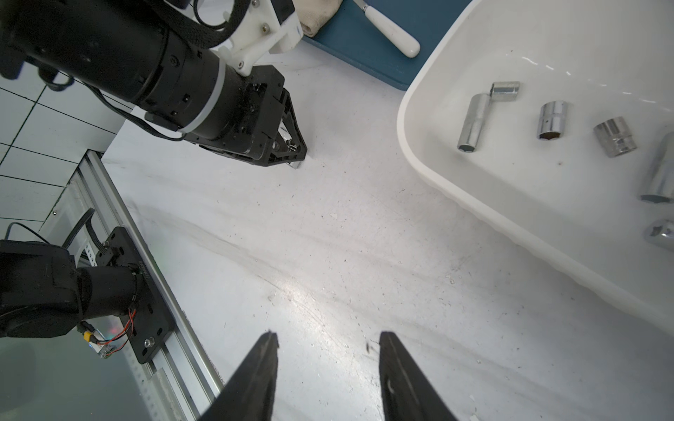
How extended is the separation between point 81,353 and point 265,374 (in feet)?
1.61

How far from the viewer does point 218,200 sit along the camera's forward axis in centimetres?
33.0

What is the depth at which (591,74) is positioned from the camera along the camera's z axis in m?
0.20

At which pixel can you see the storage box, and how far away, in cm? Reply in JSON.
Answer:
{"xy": [528, 189], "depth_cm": 20.4}

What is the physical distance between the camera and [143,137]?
0.42 metres

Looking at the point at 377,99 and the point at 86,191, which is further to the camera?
the point at 86,191

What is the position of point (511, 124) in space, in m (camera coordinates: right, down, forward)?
(0.169, -0.074, 0.217)

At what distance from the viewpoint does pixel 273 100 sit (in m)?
0.18

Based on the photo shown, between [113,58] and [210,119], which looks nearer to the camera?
[113,58]

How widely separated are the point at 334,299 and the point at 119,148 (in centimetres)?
47.6

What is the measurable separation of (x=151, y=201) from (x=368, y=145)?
35.3 cm

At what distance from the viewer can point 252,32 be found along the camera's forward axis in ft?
0.50

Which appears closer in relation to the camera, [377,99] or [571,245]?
[571,245]

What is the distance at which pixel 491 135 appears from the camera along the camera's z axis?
0.22m

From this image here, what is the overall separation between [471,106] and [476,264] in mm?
138

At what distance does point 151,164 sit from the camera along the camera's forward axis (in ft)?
1.29

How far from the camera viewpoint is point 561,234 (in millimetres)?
191

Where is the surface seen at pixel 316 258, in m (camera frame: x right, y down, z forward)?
(-0.015, 0.050, 0.264)
